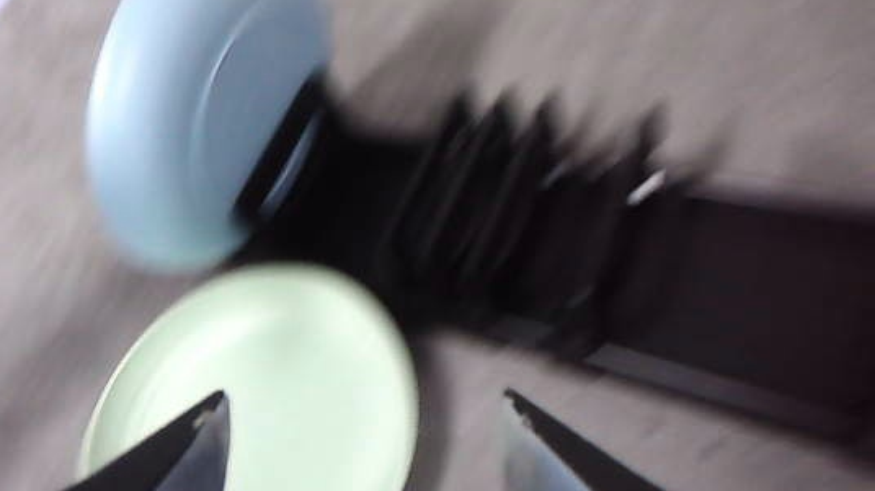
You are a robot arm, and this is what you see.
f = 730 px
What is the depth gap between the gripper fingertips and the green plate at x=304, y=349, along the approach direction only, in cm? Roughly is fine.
Roughly 28 cm.

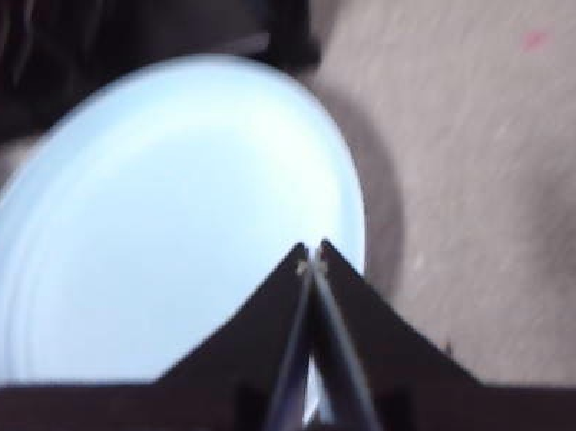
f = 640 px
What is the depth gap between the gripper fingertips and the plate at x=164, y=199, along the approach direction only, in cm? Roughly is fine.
Roughly 19 cm.

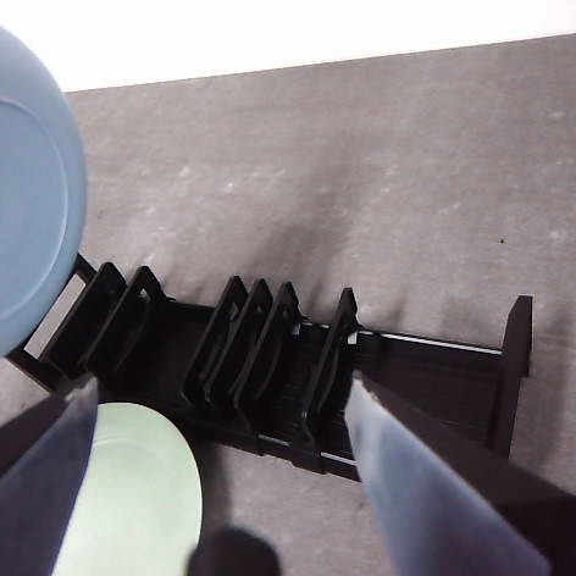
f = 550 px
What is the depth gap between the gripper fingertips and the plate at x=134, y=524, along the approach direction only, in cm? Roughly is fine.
Roughly 22 cm.

